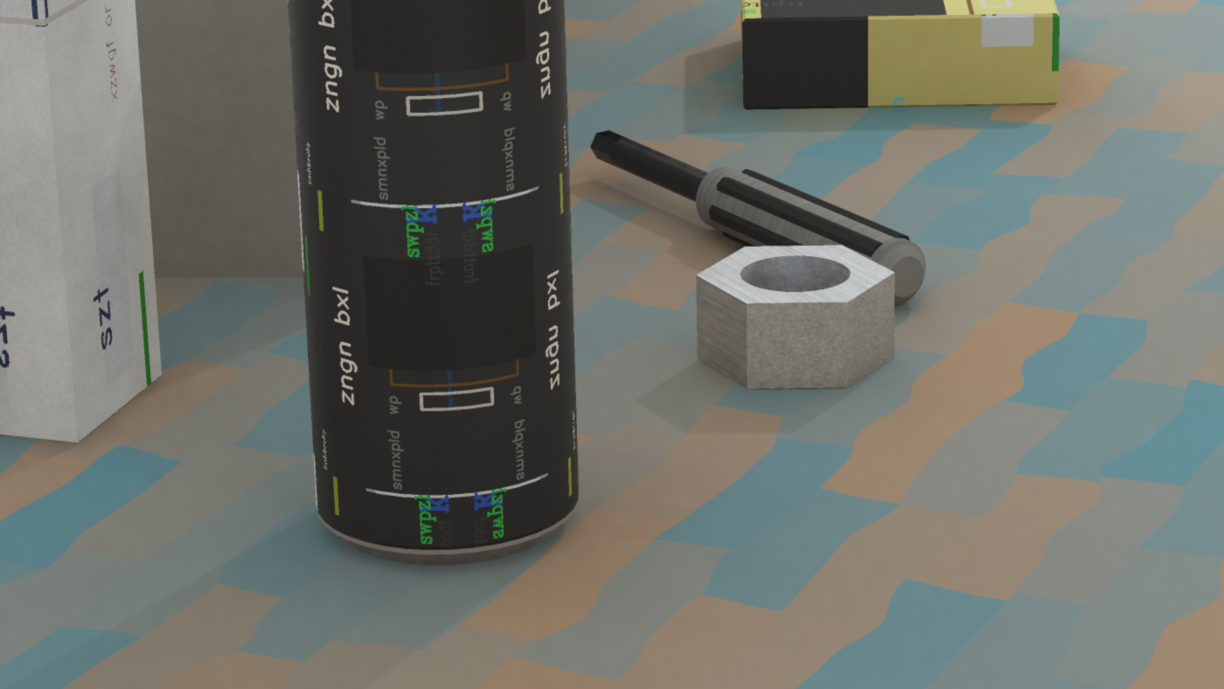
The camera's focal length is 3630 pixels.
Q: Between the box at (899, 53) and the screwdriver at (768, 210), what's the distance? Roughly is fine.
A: 14 cm
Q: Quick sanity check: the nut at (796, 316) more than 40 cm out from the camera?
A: yes
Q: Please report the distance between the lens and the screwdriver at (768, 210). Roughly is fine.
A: 88 cm
